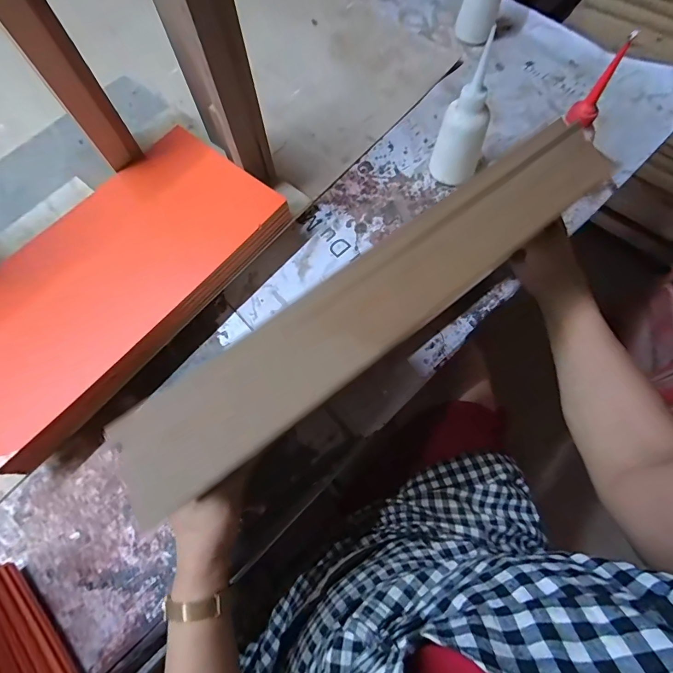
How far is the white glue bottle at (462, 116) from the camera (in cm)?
45.2
